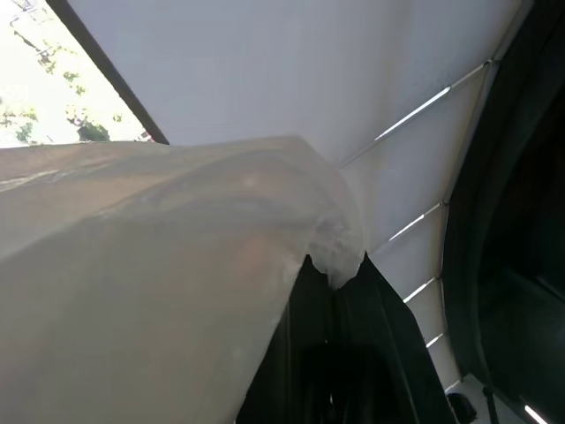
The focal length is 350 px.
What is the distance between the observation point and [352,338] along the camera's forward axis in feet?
0.204

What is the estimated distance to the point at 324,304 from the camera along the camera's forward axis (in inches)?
2.71

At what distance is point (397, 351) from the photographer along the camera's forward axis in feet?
0.200

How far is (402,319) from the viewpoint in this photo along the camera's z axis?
2.60 inches

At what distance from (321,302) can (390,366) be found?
1.7cm

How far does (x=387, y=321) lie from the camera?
65mm

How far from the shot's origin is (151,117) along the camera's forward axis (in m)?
0.803

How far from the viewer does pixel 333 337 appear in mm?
63

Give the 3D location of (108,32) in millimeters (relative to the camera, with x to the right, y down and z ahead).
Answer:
(-337, -354, 663)

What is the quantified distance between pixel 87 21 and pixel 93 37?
0.100 ft

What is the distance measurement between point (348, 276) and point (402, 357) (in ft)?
0.063

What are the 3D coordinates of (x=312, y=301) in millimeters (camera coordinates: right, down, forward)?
(6, 17, 69)

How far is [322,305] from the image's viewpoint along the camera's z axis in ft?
0.225

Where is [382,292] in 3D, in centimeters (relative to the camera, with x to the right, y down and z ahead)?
(2.0, 1.6, 7.0)

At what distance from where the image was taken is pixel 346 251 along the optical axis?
6.9cm
